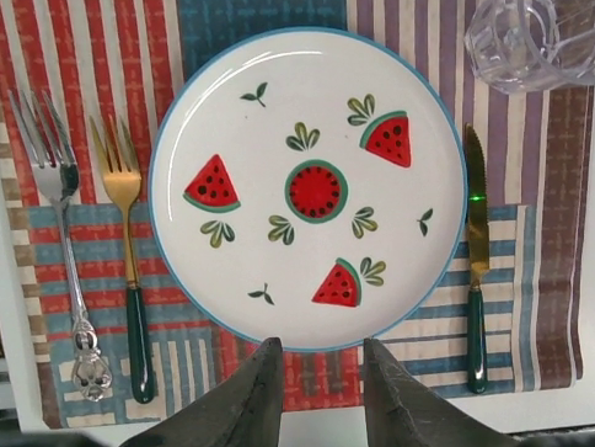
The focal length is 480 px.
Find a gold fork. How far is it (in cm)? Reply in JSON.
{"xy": [118, 160], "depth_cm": 30.5}
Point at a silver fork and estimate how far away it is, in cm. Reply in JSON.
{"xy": [49, 153], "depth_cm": 29.6}
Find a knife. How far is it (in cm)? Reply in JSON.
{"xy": [476, 163], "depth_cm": 33.5}
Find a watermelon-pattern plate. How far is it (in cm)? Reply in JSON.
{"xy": [306, 177], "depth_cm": 31.8}
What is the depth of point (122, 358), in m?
0.337
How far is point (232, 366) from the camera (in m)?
0.348
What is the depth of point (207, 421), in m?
0.084
